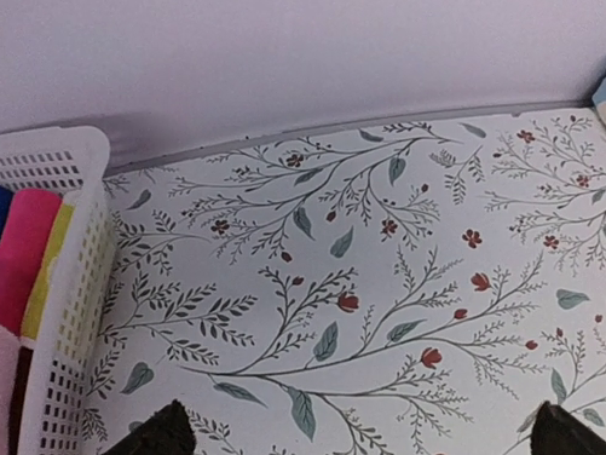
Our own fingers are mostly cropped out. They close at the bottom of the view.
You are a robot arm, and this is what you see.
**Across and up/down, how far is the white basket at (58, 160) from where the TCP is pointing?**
Slide 24.3 cm left and 1.9 cm up.

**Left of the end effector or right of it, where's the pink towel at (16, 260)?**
That's left.

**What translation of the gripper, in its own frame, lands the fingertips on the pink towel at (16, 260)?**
It's 25.8 cm left, 3.8 cm down and 13.6 cm forward.

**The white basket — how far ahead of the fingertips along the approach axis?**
Close to 20.0 cm.

